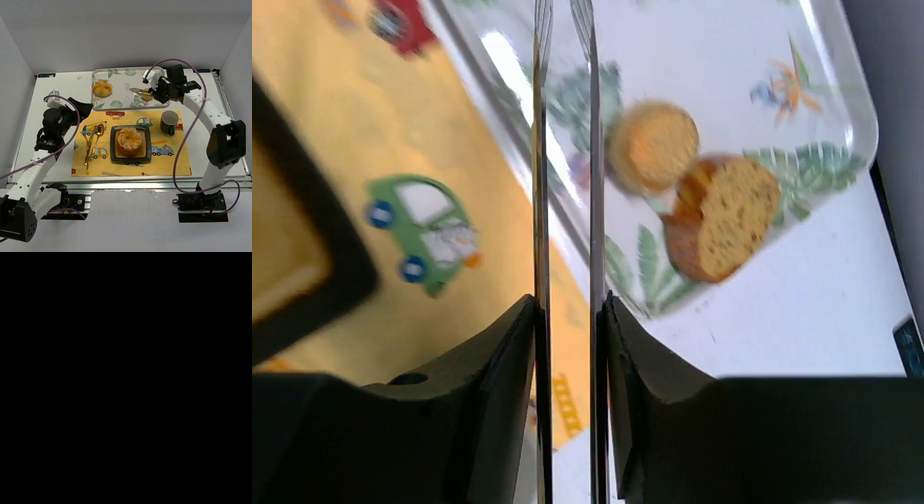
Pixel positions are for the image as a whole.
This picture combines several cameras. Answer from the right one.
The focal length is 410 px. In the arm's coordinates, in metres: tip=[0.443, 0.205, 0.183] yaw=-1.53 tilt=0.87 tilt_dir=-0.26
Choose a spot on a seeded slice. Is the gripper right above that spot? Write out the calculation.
Seeded slice: pixel (724, 215)
Spot straight below the gripper: (504, 265)
Error right in the picture: about 0.170 m
Error up in the picture: about 0.039 m
Picture right, in the arm's axes = (cos(yaw), sin(yaw)) = (cos(-1.53), sin(-1.53)) = (0.041, -0.999)
Picture up, in the arm's axes = (-sin(yaw), cos(yaw)) = (0.999, 0.041)
Move = error right * picture right + error up * picture up = 0.170 * (0.041, -0.999) + 0.039 * (0.999, 0.041) = (0.046, -0.168) m
Target = tip + move = (0.443, 0.205) + (0.046, -0.168) = (0.489, 0.037) m
Distance to move = sqrt(0.046^2 + (-0.168)^2) = 0.174 m
Lined up (within 0.02 m)? 0.174 >= 0.02, so no
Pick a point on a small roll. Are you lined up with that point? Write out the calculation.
Small roll: pixel (651, 145)
Spot straight below the gripper: (504, 265)
Error right in the picture: about 0.095 m
Error up in the picture: about 0.086 m
Picture right, in the arm's axes = (cos(yaw), sin(yaw)) = (cos(-1.53), sin(-1.53)) = (0.041, -0.999)
Picture up, in the arm's axes = (-sin(yaw), cos(yaw)) = (0.999, 0.041)
Move = error right * picture right + error up * picture up = 0.095 * (0.041, -0.999) + 0.086 * (0.999, 0.041) = (0.090, -0.091) m
Target = tip + move = (0.443, 0.205) + (0.090, -0.091) = (0.533, 0.114) m
Distance to move = sqrt(0.090^2 + (-0.091)^2) = 0.128 m
Lined up (within 0.02 m)? 0.128 >= 0.02, so no
